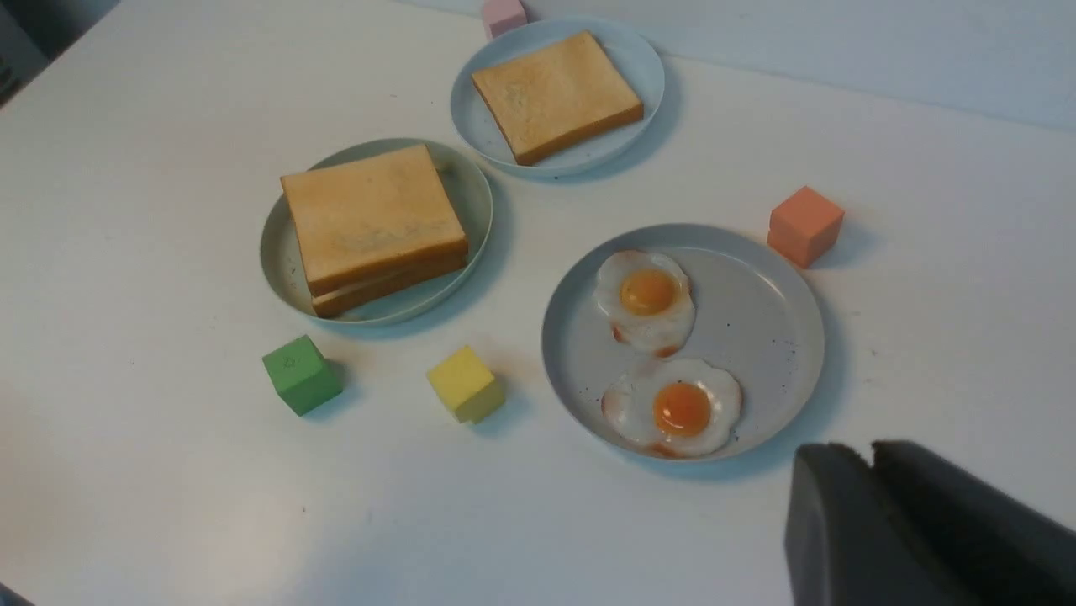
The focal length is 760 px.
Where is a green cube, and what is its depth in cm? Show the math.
Location: (302, 374)
Edge pixels: (285, 345), (319, 405)
Apparent size = √((319 − 285)² + (405 − 345)²) = 69 px
Actual size ≈ 4.8 cm
Depth = focal length × actual size / apparent size = 760 × 4.8 / 69 = 52.9 cm
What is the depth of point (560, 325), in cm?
53.8
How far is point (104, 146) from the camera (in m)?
0.743
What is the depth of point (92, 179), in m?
0.719
